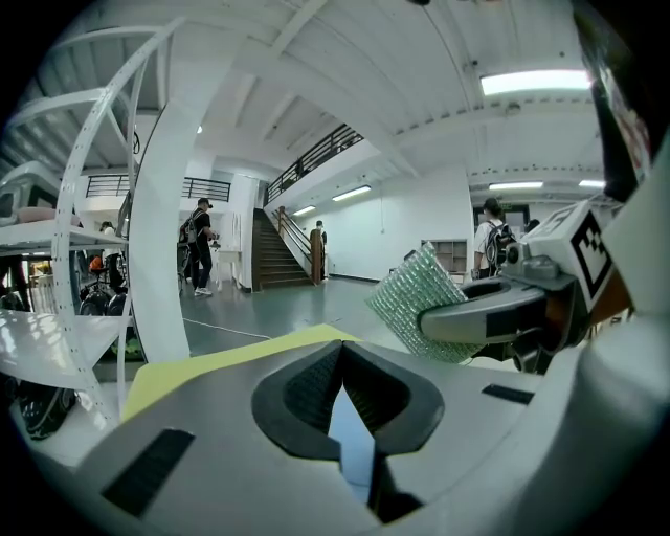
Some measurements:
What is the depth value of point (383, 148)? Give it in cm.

206.9 cm

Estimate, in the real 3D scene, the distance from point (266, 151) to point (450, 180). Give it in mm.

6549 mm

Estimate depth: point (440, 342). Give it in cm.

11.9 cm

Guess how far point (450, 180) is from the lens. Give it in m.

2.602 m

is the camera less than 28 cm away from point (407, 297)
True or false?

True

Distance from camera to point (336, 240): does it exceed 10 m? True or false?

False

